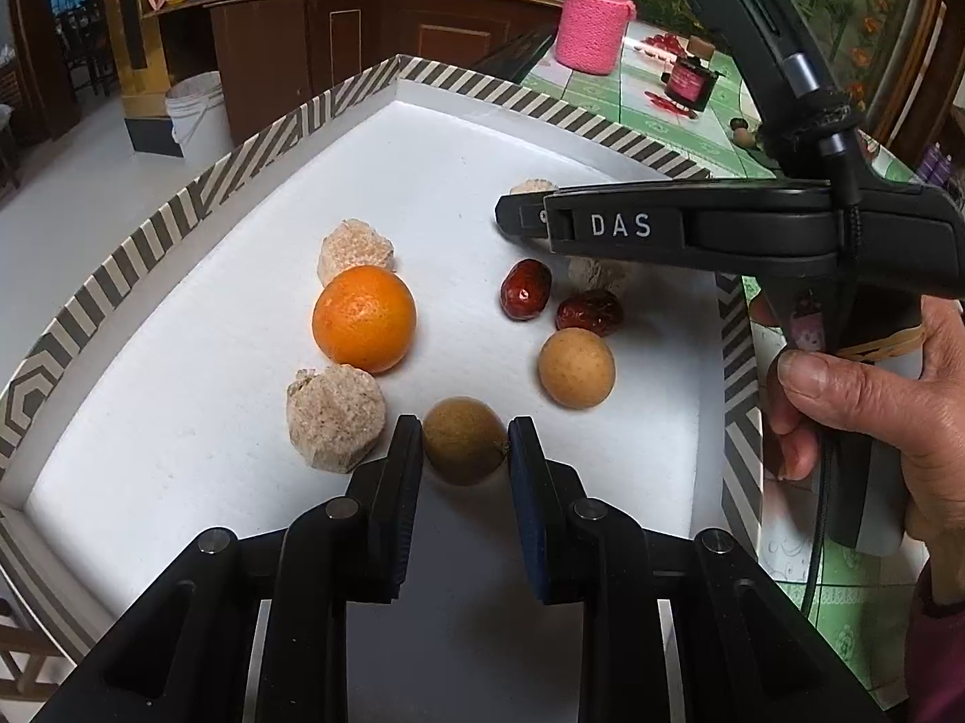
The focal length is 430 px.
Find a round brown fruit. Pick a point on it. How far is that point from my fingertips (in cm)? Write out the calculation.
Where the fingertips would meet: pixel (462, 441), depth ≈ 13.1 cm
Round brown fruit: pixel (462, 431), depth ≈ 11.2 cm
Forward = object depth - fingertip depth = 11.2 - 13.1 = -1.9 cm
Right of the fingertips ≈ 0.0 cm
Down from the fingertips ≈ -0.8 cm
Total distance = √(forward² + right² + down²) = √((-1.9)² + 0.0² + (-0.8)²) = 2.1 cm
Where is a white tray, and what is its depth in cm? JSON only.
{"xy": [160, 440], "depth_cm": 11.2}
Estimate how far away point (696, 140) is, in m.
0.346
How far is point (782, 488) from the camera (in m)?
0.141
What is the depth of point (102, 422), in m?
0.109
